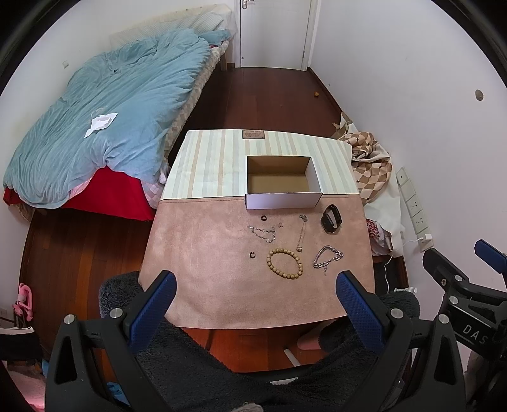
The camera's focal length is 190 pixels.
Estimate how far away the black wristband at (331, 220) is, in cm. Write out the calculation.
Physical size ≈ 6.3 cm
Edges: (325, 208), (336, 230)
Size in the image = √((336 − 325)² + (230 − 208)²) = 25 px
Depth = focal length × physical size / size in the image = 190 × 6.3 / 25 = 47.9 cm
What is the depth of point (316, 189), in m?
0.463
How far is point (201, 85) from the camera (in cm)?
88.8
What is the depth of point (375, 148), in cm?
94.3
